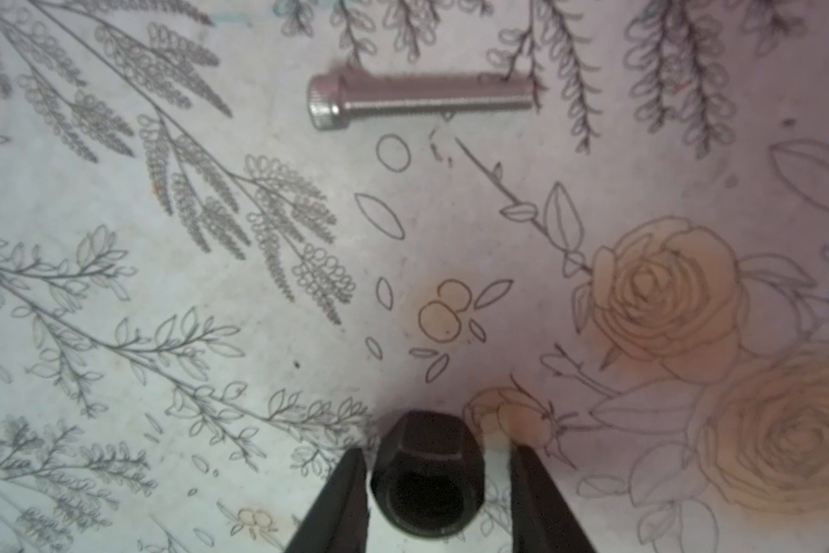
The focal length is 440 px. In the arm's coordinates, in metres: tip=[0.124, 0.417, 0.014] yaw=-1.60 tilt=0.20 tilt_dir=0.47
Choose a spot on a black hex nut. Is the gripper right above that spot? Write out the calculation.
Black hex nut: pixel (426, 483)
Spot straight below the gripper: (441, 478)
Gap right in the image ≈ -0.003 m
Gap up in the image ≈ 0.004 m
Image right, in the arm's axes = (cos(yaw), sin(yaw)) = (cos(-1.60), sin(-1.60)) = (-0.029, -1.000)
Image up, in the arm's axes = (-sin(yaw), cos(yaw)) = (1.000, -0.029)
Move = gap right × image right + gap up × image up = -0.003 × (-0.029, -1.000) + 0.004 × (1.000, -0.029) = (0.004, 0.003) m
Goal = tip + move = (0.124, 0.417) + (0.004, 0.003) = (0.128, 0.420) m
Distance to move = √(0.004² + 0.003²) = 0.005 m
Lined up (within 0.02 m)? 0.005 < 0.02, so yes
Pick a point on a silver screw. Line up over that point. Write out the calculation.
Silver screw: pixel (418, 96)
Spot straight below the gripper: (441, 478)
Gap right in the image ≈ -0.005 m
Gap up in the image ≈ 0.074 m
Image right, in the arm's axes = (cos(yaw), sin(yaw)) = (cos(-1.60), sin(-1.60)) = (-0.029, -1.000)
Image up, in the arm's axes = (-sin(yaw), cos(yaw)) = (1.000, -0.029)
Move = gap right × image right + gap up × image up = -0.005 × (-0.029, -1.000) + 0.074 × (1.000, -0.029) = (0.074, 0.003) m
Goal = tip + move = (0.124, 0.417) + (0.074, 0.003) = (0.198, 0.420) m
Distance to move = √(0.074² + 0.003²) = 0.074 m
Lined up already (within 0.02 m)? 0.074 ≥ 0.02, so no
